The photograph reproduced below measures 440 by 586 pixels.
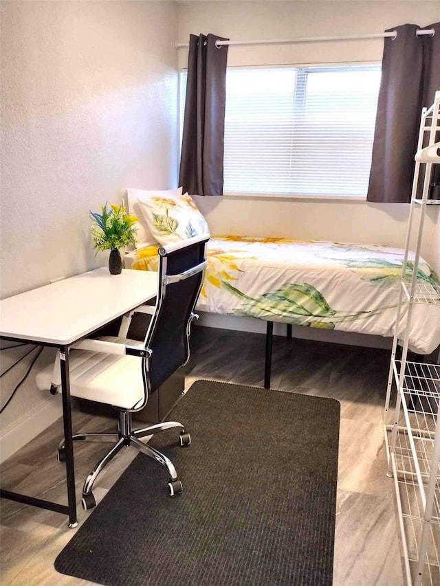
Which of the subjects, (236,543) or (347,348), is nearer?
(236,543)

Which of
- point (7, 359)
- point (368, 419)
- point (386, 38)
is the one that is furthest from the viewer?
point (386, 38)

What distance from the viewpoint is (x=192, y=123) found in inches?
142

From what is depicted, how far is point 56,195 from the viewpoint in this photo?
87.7 inches

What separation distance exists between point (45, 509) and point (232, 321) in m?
2.29

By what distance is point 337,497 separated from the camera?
183 cm

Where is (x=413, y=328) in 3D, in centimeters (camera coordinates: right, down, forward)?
(104, 19, 233)

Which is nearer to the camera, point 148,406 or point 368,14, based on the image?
point 148,406

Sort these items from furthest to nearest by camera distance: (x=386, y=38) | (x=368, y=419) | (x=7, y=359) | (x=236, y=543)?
(x=386, y=38)
(x=368, y=419)
(x=7, y=359)
(x=236, y=543)

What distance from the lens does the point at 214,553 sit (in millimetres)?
1540

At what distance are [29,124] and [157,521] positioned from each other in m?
1.82

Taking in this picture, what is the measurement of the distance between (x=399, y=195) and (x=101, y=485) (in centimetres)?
279

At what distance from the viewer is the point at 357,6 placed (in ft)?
10.4

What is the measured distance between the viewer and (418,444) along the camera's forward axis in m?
2.24

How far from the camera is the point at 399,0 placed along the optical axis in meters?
3.08

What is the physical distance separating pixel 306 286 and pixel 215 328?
1.39 metres

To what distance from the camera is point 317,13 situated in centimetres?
326

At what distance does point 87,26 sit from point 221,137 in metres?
1.44

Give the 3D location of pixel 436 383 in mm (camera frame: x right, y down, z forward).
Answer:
(1316, 551, 2621)

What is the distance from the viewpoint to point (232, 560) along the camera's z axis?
4.97 ft

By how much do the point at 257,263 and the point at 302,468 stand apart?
1.20 m

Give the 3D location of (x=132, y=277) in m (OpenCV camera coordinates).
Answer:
(-0.48, -0.09, 2.37)
